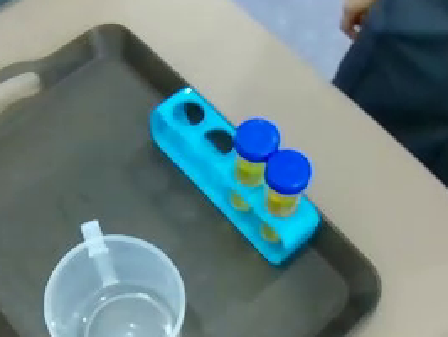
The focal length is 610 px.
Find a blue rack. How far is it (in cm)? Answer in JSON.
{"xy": [191, 132], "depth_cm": 51.3}
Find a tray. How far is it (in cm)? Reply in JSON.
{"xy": [0, 196], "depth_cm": 57.2}
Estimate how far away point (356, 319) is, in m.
0.48
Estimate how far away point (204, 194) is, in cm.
55.2
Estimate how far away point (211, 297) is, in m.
0.52
